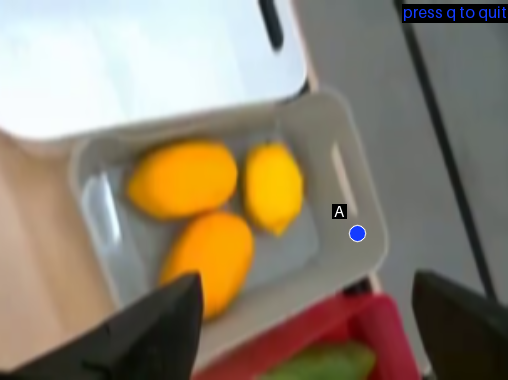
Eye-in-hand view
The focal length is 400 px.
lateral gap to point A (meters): right: 0.059
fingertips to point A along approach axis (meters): 0.203
